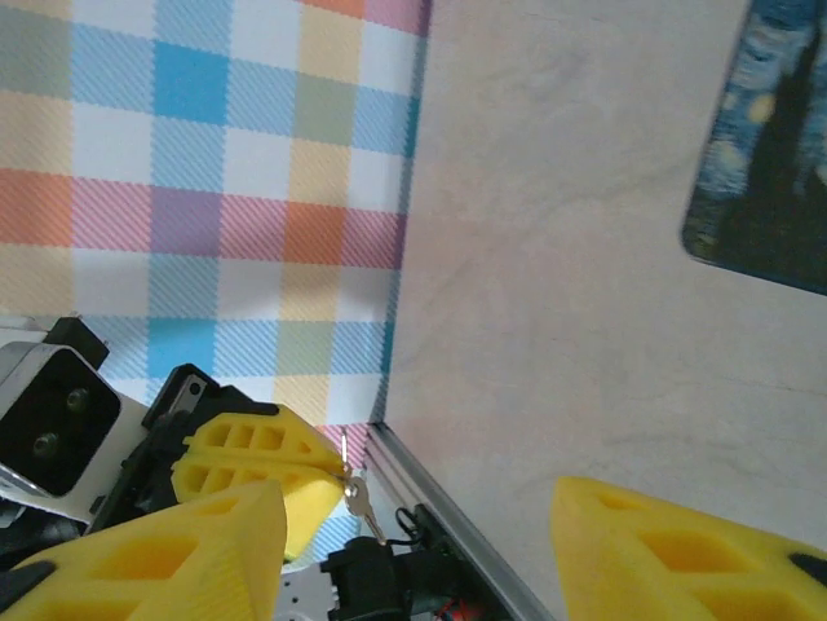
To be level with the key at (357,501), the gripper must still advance 7.1 cm.
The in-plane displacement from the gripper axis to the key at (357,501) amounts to 2.1 cm left and 7.5 cm down.
